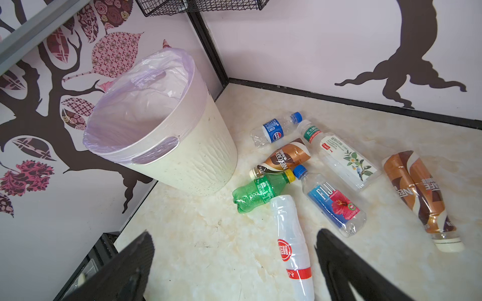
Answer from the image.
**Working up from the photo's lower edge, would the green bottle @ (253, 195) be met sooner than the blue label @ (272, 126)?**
Yes.

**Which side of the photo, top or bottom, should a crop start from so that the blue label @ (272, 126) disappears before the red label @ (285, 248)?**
Top.

